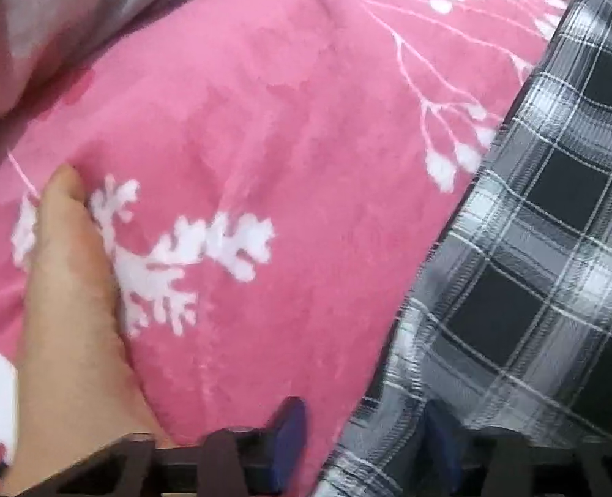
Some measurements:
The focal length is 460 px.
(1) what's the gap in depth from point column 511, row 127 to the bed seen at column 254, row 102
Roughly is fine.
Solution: around 4 centimeters
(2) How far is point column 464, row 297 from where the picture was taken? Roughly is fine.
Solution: around 15 centimeters
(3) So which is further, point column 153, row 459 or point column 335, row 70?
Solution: point column 335, row 70
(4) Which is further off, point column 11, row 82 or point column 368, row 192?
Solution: point column 11, row 82
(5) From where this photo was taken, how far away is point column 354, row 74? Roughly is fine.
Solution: around 21 centimeters
